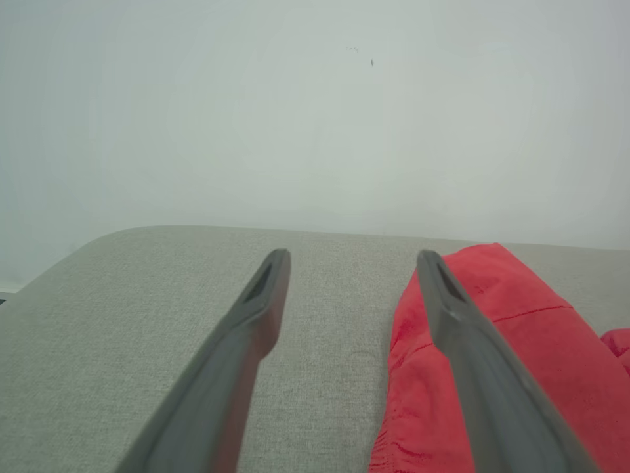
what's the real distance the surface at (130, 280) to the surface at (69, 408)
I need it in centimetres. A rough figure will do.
15cm
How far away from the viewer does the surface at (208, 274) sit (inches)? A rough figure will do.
15in
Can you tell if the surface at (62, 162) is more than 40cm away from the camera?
yep
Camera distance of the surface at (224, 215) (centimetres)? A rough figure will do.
67cm
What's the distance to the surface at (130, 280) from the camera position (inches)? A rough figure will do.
14in
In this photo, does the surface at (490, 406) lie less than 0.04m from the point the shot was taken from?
nope
